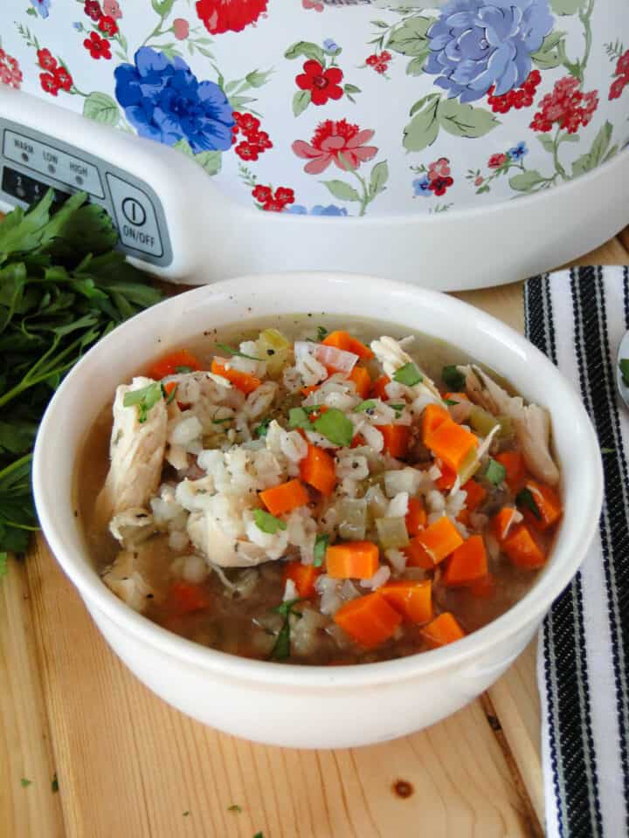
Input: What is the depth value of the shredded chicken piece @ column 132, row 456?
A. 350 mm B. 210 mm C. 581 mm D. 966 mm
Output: A. 350 mm
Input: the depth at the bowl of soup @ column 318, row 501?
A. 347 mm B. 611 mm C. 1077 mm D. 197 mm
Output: A. 347 mm
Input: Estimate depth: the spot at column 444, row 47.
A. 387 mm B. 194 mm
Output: A. 387 mm
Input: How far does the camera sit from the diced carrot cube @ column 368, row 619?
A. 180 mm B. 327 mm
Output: B. 327 mm
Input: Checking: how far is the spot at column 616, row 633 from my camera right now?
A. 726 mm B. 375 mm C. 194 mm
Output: B. 375 mm
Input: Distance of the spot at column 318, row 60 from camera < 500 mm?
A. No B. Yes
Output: B. Yes
